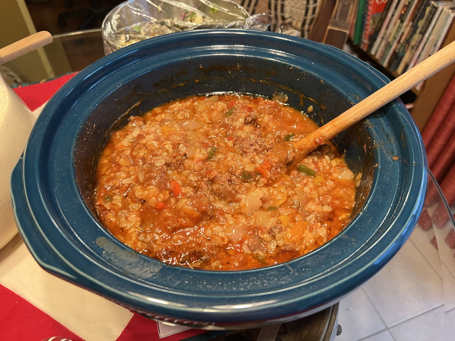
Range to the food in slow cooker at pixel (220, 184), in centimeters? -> 37.3 cm.
